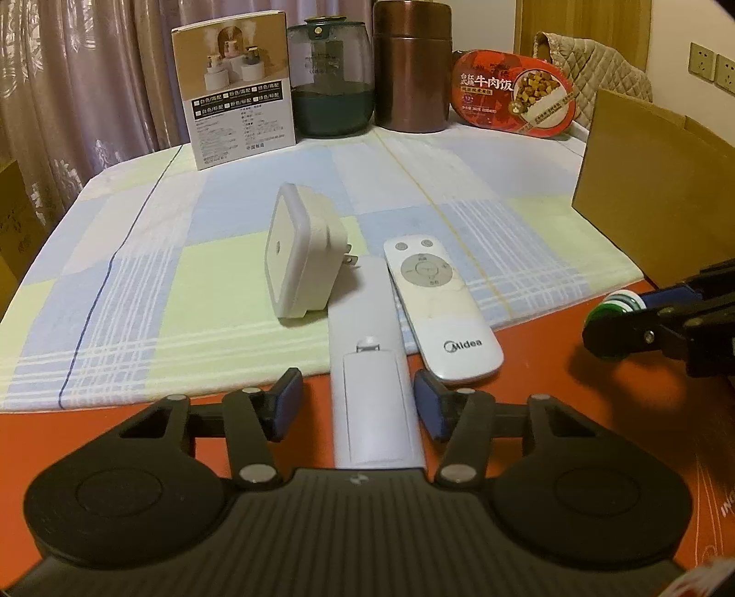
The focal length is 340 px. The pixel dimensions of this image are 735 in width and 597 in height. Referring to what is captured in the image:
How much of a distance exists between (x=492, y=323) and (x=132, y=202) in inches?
15.19

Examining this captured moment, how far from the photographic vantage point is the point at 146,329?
0.641ft

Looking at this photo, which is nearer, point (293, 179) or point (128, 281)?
point (128, 281)

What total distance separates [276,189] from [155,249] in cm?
12.9

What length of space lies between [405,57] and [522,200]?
0.251 meters

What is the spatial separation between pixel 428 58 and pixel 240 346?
422mm

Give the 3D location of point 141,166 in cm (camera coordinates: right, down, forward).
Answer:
(-32.3, -18.7, 41.2)

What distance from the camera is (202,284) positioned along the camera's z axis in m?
0.225

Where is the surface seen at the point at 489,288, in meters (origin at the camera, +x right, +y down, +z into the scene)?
(0.085, -0.003, 0.214)

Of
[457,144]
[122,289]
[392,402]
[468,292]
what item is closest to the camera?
[392,402]

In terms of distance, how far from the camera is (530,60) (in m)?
0.390

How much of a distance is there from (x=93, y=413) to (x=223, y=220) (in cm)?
19.6

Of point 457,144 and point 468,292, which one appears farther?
point 457,144

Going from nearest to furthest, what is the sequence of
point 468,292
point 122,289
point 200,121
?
point 468,292
point 122,289
point 200,121

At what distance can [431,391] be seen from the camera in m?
0.121

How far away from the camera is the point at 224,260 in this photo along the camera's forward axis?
0.799ft

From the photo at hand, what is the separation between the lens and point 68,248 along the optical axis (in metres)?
0.271

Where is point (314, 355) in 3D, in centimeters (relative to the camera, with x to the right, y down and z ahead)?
(-2.4, 3.4, 18.1)

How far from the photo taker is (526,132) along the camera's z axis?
1.479 feet

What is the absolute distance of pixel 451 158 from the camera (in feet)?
1.220

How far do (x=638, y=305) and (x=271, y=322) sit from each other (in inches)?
7.98

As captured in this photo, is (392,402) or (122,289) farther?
(122,289)

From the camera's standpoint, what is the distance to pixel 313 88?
1.211ft
